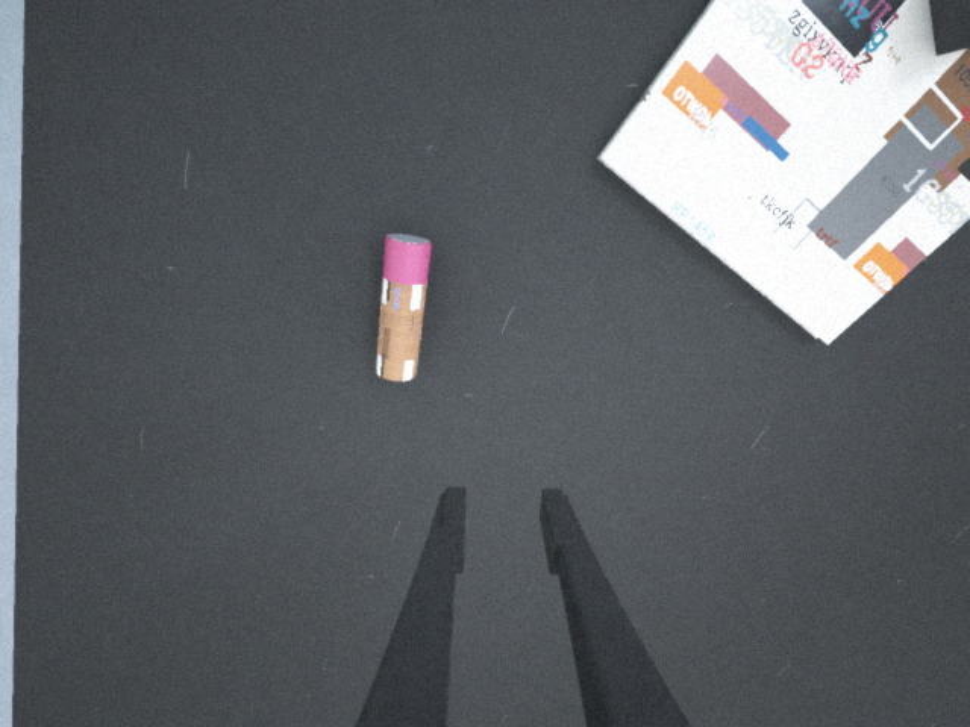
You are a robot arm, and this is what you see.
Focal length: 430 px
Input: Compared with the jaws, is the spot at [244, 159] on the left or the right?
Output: left
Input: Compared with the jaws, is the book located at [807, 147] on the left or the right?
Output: right
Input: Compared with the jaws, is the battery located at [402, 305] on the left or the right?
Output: left
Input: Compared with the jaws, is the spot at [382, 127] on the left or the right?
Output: left
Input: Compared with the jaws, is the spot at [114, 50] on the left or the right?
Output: left
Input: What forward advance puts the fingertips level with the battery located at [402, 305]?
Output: about 8.1 cm
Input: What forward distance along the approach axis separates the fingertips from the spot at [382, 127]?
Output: about 9.9 cm
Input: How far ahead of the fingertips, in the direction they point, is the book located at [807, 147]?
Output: about 8.4 cm
